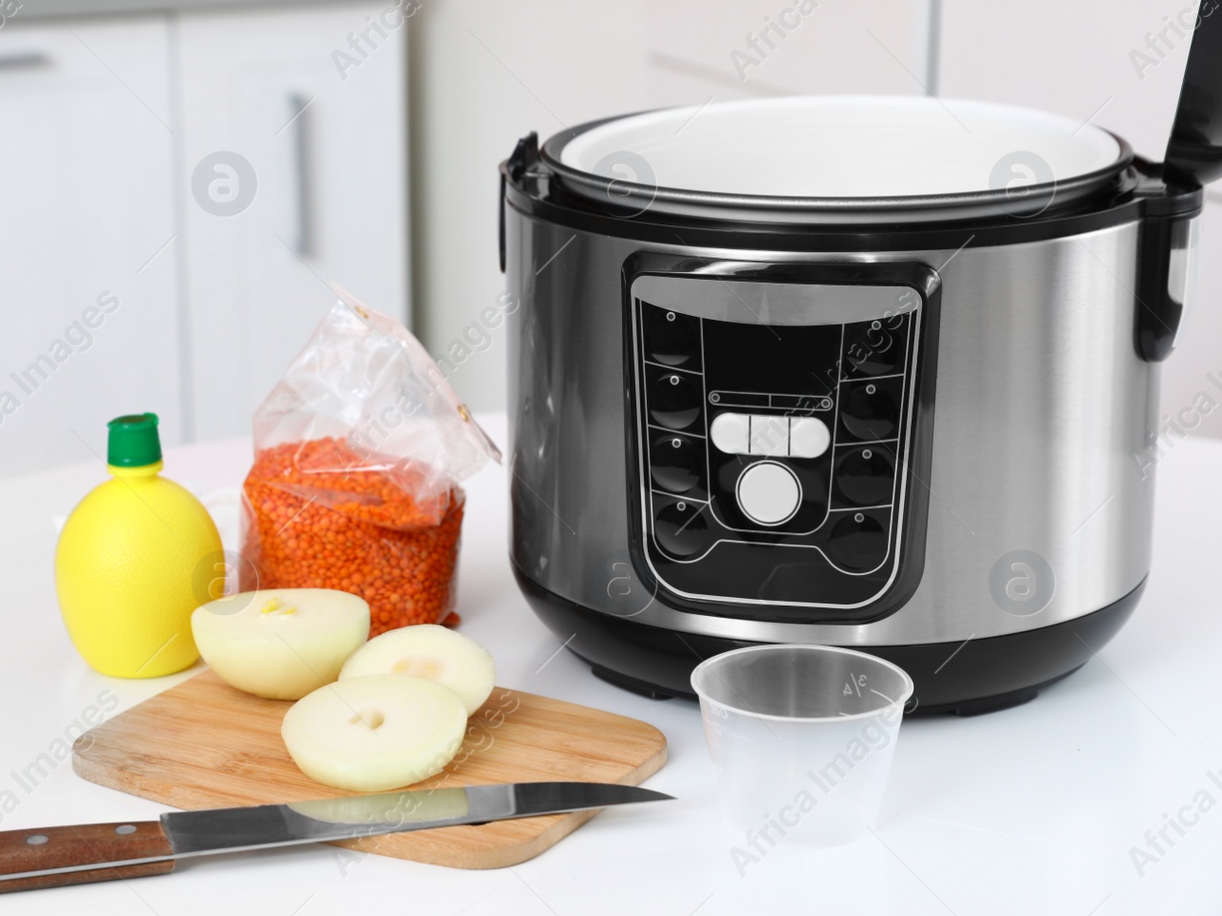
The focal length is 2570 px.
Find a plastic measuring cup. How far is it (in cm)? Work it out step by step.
Position in the image: (801, 740)
Edge pixels: (788, 644), (814, 844)
Size in pixels = sqrt((814 - 788)^2 + (844 - 644)^2) = 202 px
Actual size ≈ 7.5 cm
Distance = focal length * actual size / size in pixels = 2570 * 7.5 / 202 = 95.4 cm
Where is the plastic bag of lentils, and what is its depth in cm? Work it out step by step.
Position in the image: (363, 471)
Edge pixels: (353, 299), (373, 634)
Size in pixels = sqrt((373 - 353)^2 + (634 - 299)^2) = 336 px
Actual size ≈ 14.3 cm
Distance = focal length * actual size / size in pixels = 2570 * 14.3 / 336 = 109.4 cm
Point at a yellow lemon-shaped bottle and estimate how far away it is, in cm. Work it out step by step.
Position in the image: (138, 561)
Edge pixels: (135, 676), (142, 414)
Size in pixels = sqrt((142 - 135)^2 + (676 - 414)^2) = 262 px
Actual size ≈ 10.9 cm
Distance = focal length * actual size / size in pixels = 2570 * 10.9 / 262 = 106.9 cm
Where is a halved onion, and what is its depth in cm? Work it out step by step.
Position in the image: (376, 732)
Edge pixels: (283, 740), (466, 724)
Size in pixels = sqrt((466 - 283)^2 + (740 - 724)^2) = 184 px
Actual size ≈ 7.0 cm
Distance = focal length * actual size / size in pixels = 2570 * 7.0 / 184 = 97.8 cm
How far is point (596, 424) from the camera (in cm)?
100.7
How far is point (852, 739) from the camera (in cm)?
93.5
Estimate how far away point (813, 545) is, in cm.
97.9
